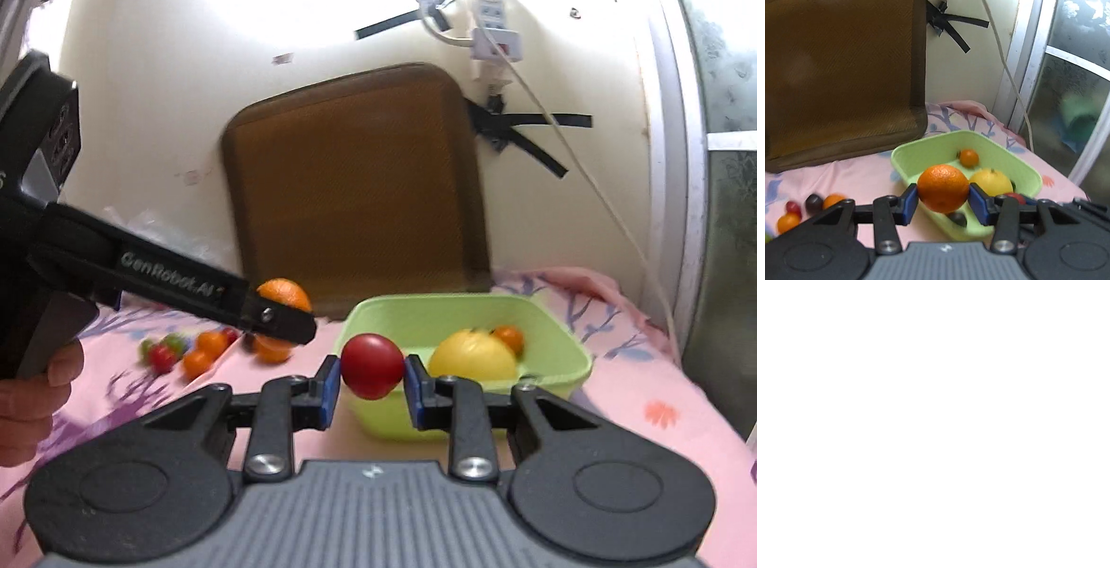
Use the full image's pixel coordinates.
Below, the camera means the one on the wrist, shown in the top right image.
How far is the orange at pixel (943, 188) to the pink sheet at pixel (841, 180)? Answer: 20.6 centimeters
Checking: how far is the green tray at pixel (1033, 171) from my camera right now? Answer: 26.0 centimeters
Estimate the depth separation of the spot at pixel (796, 127) relative to the orange at pixel (943, 188). Answer: 17.8 centimeters
